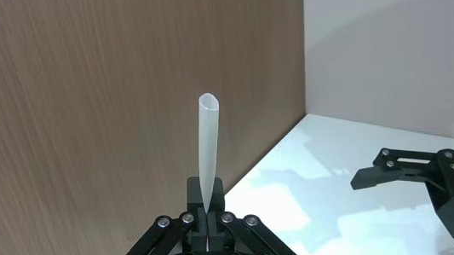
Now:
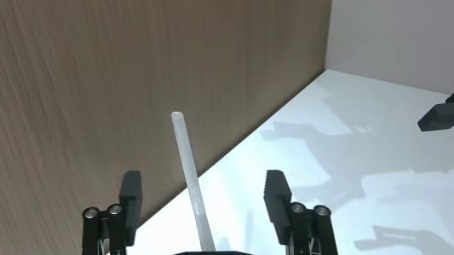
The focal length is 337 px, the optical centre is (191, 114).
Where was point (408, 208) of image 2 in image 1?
[380, 245]
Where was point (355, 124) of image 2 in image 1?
[333, 167]
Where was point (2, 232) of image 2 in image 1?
out of view
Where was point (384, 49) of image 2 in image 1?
[355, 94]
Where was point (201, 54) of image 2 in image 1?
[185, 119]
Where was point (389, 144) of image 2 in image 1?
hidden
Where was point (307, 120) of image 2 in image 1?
[289, 165]
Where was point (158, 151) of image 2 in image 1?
[153, 208]
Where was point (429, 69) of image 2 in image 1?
[397, 110]
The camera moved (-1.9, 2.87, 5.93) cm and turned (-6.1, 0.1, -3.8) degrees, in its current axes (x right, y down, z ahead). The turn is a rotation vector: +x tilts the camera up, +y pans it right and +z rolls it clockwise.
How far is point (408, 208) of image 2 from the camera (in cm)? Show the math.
Match in image 1: (380, 245)
Lens distortion: small
Without the rotation = (380, 245) rotated by (6.1, -0.1, 3.8) degrees = (365, 217)
Parallax in x = 365 − 408 = -43 px
Pixels from centre = 365 − 191 = 174 px
Depth = (focal length × move right − pixels from centre × move ahead) / parallax = (337 × (-1.9) − 174 × 5.93) / (-43) = (-640.3 − 1031.82) / (-43) = -1672.12 / (-43) = 38.9 cm
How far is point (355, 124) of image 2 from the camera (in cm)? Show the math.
Match in image 1: (333, 167)
Lens distortion: small
Without the rotation = (333, 167) rotated by (6.1, -0.1, 3.8) degrees = (328, 140)
Parallax in x = 328 − 355 = -27 px
Pixels from centre = 328 − 191 = 137 px
Depth = (focal length × move right − pixels from centre × move ahead) / parallax = (337 × (-1.9) − 137 × 5.93) / (-27) = (-640.3 − 812.41) / (-27) = -1452.71 / (-27) = 53.8 cm
